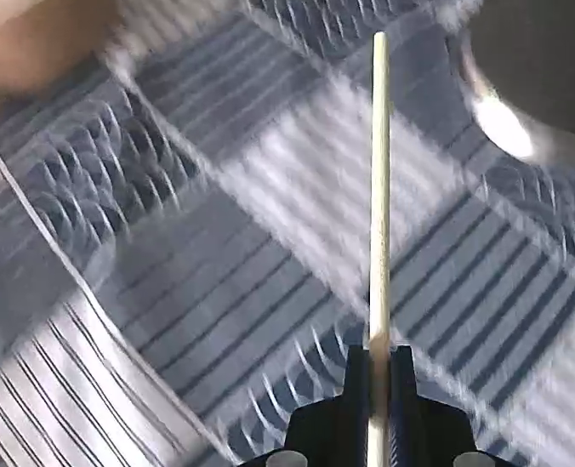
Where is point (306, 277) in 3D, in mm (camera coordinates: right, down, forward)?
(7, 17, 207)

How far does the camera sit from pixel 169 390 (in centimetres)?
19.1

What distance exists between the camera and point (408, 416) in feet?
0.298

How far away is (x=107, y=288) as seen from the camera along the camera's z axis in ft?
0.680

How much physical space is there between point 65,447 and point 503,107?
0.789 ft

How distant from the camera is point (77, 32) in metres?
0.223

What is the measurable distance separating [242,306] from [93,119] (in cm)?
11.8

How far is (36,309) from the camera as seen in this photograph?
0.671 feet

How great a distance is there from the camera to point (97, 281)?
0.209 metres

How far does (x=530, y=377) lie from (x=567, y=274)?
5.0 centimetres

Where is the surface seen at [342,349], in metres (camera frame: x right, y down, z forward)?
(0.020, 0.044, 0.195)

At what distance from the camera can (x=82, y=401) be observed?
190mm

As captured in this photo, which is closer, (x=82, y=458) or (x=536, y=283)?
(x=82, y=458)

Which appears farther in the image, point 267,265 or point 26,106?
point 26,106

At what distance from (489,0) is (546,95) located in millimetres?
51

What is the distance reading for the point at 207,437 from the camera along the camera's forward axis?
0.184m

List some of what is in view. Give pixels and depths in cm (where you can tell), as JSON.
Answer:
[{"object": "pale chopstick", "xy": [378, 190]}, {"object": "blue patterned tablecloth", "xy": [224, 276], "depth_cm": 20.8}]

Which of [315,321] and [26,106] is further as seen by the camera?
[26,106]
